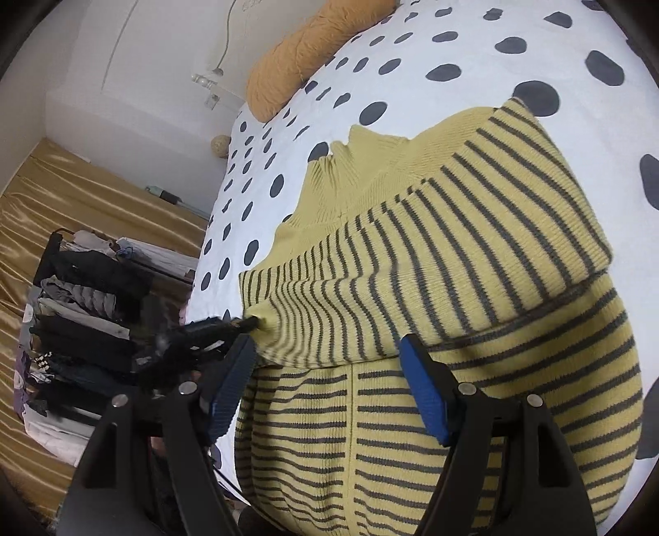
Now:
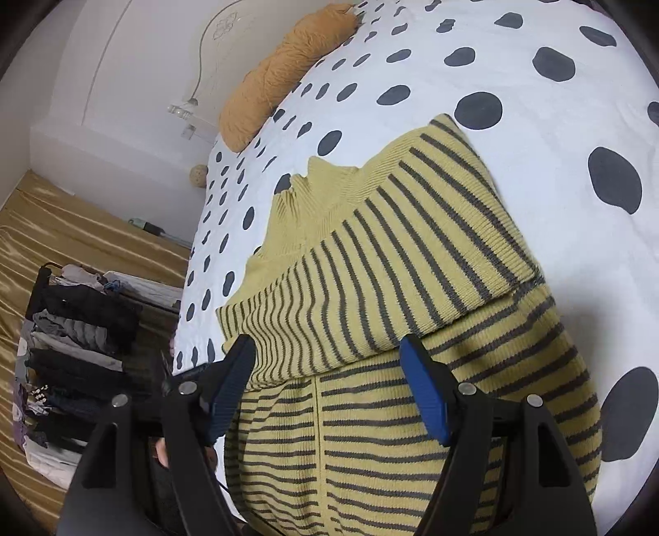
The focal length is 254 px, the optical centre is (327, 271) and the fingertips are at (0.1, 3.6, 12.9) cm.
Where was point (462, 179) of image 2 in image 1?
[542, 166]
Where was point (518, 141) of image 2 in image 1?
[576, 135]
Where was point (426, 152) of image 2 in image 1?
[498, 135]
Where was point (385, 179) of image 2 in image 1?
[449, 157]
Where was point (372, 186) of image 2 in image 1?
[429, 159]
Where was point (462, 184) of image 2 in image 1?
[542, 171]
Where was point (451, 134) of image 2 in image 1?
[524, 121]
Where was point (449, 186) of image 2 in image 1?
[528, 171]
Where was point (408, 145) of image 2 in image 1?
[473, 125]
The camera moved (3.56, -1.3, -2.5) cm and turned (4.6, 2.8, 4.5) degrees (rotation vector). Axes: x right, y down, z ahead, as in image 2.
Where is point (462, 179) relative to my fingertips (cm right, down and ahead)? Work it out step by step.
Same point in image 1: (542, 166)
Lens distortion: too large to triangulate
Depth: about 18.6 cm
Right of the camera: about 11.6 cm
Down from the camera: about -7.8 cm
Offset = (right, down, depth) - fingertips = (11.6, -7.8, 18.6) - (0.1, 3.6, 12.9) = (11.5, -11.4, 5.7) cm
If I closed now, would that point be between the fingertips? no
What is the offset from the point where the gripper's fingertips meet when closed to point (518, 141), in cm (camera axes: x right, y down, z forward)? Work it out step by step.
Same point in image 1: (576, 135)
Lens distortion: too large to triangulate
Depth: about 16.9 cm
Right of the camera: about 18.5 cm
Down from the camera: about -12.6 cm
Offset = (right, down, depth) - fingertips = (18.5, -12.6, 16.9) - (0.1, 3.6, 12.9) = (18.4, -16.2, 4.0) cm
If I closed now, would that point be between the fingertips? no
